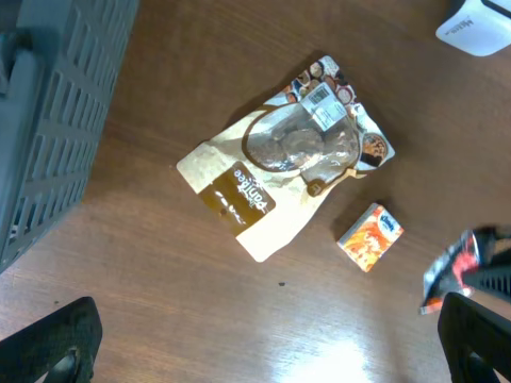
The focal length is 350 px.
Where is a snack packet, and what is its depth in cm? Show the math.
Position in the image: (263, 173)
Edges: (217, 213), (363, 107)
Size in pixels = sqrt((363 - 217)^2 + (213 - 107)^2) = 180 px
Real size ≈ 22.2 cm
Depth = focal length * real size / size in pixels = 350 * 22.2 / 180 = 43.2 cm
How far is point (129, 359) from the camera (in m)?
0.423
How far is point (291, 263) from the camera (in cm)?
45.3
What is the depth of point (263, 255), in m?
0.423
